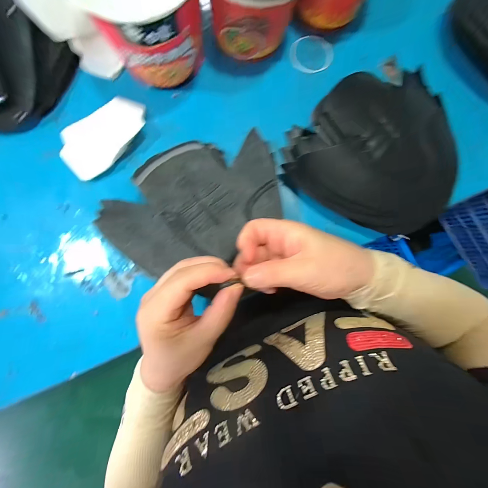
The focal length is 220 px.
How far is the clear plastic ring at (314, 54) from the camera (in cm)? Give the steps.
Opposite edges: (289, 54), (333, 54)
Actual size: about 6.3 cm
Size in pixels = 333 - 289 = 44 px
Depth = focal length * actual size / size in pixels = 220 * 6.3 / 44 = 31.5 cm
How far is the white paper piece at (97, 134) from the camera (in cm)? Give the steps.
Opposite edges: (61, 159), (145, 108)
Actual size: about 12.2 cm
Size in pixels = sqrt((145 - 61)^2 + (159 - 108)^2) = 98 px
Depth = focal length * actual size / size in pixels = 220 * 12.2 / 98 = 27.4 cm
